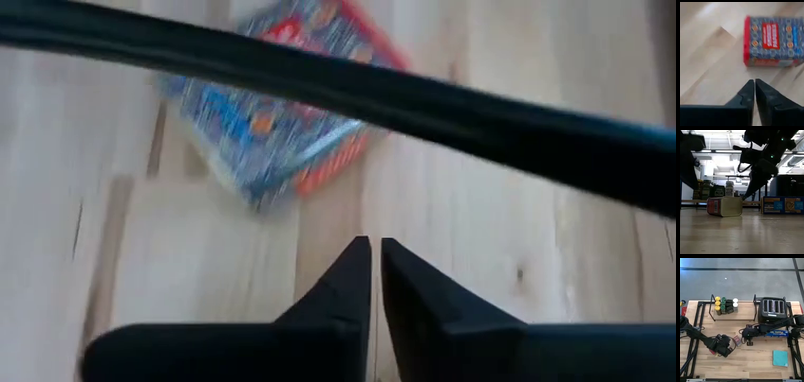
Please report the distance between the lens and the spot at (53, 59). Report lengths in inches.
Maybe 6.5 inches.
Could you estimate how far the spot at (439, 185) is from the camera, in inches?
Estimated at 6.9 inches.
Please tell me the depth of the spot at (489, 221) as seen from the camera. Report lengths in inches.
About 6.8 inches.
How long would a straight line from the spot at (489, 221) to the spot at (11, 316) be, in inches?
Just about 8.7 inches.
